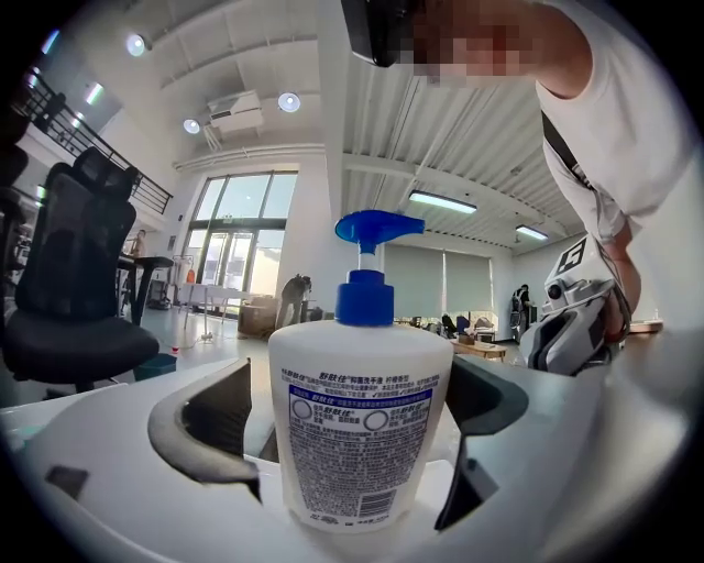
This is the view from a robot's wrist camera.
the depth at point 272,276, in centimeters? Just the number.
403.0

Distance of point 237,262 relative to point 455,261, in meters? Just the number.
6.224

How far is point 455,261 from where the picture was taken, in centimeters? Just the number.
440.0

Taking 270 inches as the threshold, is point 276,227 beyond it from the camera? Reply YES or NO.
NO

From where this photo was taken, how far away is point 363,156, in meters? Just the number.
2.028

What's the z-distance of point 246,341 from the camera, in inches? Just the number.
89.7

